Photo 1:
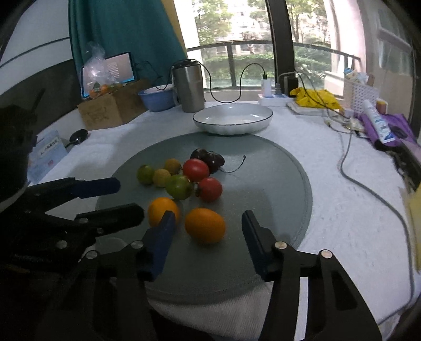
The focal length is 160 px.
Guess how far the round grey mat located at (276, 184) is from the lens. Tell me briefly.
About 190 mm from the camera.
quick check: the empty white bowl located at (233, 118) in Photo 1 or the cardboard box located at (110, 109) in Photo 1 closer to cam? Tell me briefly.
The empty white bowl.
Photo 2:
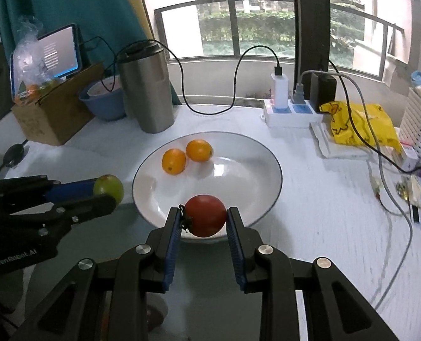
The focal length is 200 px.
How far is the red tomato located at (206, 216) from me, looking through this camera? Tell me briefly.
113 mm or so.
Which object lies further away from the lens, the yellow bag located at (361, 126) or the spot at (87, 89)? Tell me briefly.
The spot at (87, 89), I'd say.
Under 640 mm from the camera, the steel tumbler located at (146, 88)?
Yes
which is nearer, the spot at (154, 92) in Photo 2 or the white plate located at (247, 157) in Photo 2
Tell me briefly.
Should be the white plate located at (247, 157) in Photo 2.
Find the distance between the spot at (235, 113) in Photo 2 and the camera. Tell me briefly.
It's roughly 388 mm from the lens.
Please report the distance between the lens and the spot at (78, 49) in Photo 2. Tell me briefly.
I'd estimate 375 mm.
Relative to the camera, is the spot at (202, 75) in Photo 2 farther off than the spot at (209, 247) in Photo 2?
Yes
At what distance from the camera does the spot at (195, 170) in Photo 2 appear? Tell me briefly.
It's about 268 mm away.
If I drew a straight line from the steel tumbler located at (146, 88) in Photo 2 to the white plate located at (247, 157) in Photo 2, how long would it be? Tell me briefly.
~204 mm
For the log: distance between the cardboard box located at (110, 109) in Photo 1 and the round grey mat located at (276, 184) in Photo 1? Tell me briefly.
551 mm or so.
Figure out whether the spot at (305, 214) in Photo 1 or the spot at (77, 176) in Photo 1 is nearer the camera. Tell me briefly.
The spot at (305, 214) in Photo 1 is closest.
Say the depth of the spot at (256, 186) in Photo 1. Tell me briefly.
Depth: 193 mm.
